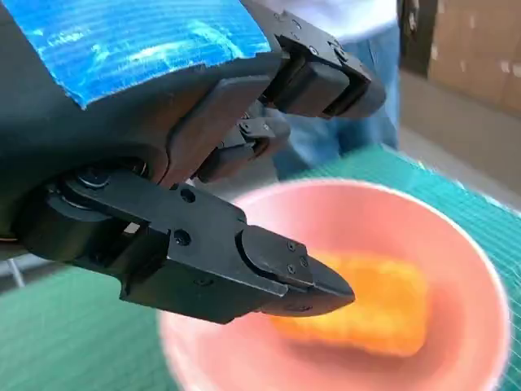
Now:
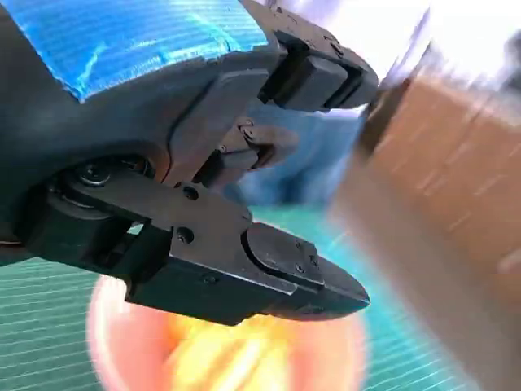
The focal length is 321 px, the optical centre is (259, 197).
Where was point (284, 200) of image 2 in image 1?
[342, 150]
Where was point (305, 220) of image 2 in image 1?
[370, 164]
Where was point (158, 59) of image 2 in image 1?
moved
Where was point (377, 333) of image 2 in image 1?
[503, 261]
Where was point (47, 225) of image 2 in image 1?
on the gripper
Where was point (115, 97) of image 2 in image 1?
on the gripper
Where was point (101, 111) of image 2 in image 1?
on the gripper
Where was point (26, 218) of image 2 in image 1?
on the gripper
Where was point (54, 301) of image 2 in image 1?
[142, 329]
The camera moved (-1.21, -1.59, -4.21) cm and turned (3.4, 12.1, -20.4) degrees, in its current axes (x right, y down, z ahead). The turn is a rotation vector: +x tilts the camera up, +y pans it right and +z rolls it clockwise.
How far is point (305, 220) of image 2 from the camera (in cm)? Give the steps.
In image 1: (370, 164)
Lens distortion: small
With the camera's turn undone = (370, 164) rotated by (-3.4, -12.1, 20.4) degrees = (300, 211)
Parallax in y = 211 - 220 = -9 px, too small to triangulate
Depth by eye ≈ 51.1 cm
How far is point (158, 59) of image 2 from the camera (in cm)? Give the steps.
In image 1: it moved, so can't triangulate
Depth by eye ≈ 5.8 cm
